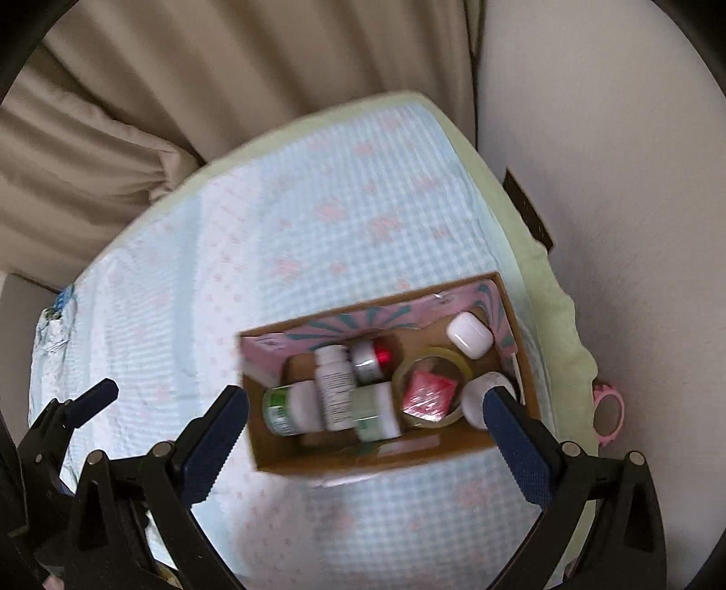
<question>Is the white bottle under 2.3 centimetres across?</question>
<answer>No.</answer>
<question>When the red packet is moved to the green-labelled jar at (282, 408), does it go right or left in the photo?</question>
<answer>Left.</answer>
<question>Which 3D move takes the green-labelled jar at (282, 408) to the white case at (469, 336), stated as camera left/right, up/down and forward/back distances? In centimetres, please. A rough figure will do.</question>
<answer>Right by 23 centimetres, then up by 9 centimetres, then forward by 2 centimetres.</answer>
